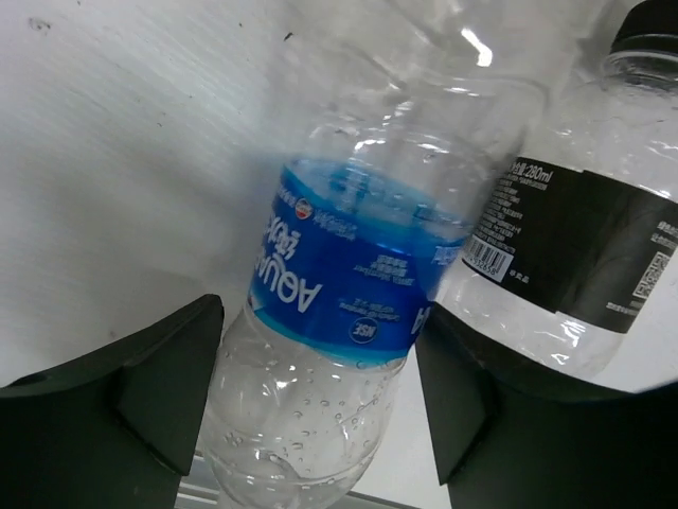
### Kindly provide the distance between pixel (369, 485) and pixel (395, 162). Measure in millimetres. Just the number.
189

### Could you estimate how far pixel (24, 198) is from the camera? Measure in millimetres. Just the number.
131

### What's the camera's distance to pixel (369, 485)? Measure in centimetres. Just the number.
24.2

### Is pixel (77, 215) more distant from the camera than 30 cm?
Nope

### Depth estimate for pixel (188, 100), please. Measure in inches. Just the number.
5.1

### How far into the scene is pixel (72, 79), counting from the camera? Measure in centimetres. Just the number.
12.0

